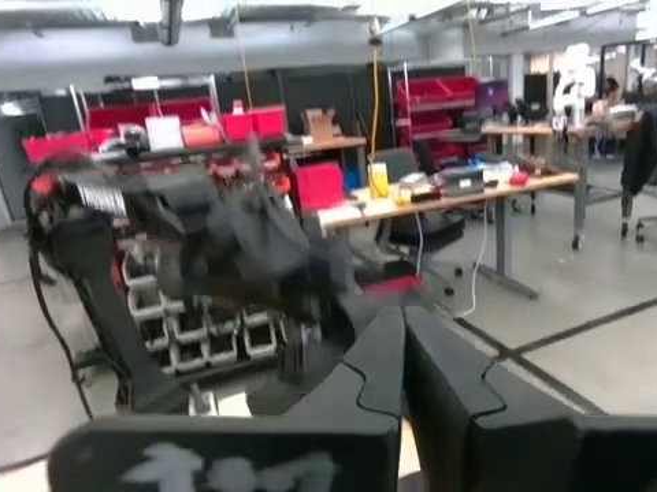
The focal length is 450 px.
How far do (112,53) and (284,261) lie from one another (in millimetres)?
5509

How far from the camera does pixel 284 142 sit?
7.376 feet

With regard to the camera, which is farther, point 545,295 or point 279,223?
point 545,295

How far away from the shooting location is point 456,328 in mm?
2649

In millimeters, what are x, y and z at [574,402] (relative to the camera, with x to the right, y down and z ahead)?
(1094, 698, 1889)

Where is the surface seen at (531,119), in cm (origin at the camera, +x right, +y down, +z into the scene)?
(199.1, -123.8, 420.8)

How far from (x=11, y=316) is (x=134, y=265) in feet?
7.05

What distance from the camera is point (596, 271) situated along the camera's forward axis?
315.8 centimetres

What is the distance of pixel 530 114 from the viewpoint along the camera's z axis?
4.21m

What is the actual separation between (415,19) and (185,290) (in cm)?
550.5

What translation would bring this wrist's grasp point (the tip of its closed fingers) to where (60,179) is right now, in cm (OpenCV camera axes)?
(-30.8, -9.1, 39.1)

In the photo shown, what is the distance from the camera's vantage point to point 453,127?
202.60 inches

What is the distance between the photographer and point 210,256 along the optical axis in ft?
1.24

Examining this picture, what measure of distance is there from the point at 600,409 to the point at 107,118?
388.8cm

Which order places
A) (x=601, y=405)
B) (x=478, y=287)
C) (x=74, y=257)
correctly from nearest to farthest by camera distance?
(x=74, y=257) < (x=601, y=405) < (x=478, y=287)

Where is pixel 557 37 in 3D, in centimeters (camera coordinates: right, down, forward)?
(271.6, -247.1, 506.1)

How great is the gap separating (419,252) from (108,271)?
2428mm

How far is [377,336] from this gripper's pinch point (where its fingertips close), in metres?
0.02

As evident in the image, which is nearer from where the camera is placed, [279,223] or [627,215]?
[279,223]

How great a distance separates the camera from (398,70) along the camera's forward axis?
5.10 metres

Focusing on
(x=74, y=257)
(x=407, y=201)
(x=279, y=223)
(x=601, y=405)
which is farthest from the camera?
(x=407, y=201)

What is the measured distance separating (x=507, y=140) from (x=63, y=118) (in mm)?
4167

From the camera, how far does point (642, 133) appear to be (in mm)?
3436

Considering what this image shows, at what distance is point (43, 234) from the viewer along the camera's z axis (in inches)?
20.79

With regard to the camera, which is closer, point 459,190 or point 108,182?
point 108,182

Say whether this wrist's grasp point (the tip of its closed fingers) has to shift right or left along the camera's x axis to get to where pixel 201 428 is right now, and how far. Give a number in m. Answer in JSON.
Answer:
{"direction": "left", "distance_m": 0.027}

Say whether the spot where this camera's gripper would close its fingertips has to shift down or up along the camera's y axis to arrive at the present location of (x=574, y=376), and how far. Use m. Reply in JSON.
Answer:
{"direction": "down", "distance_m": 0.616}
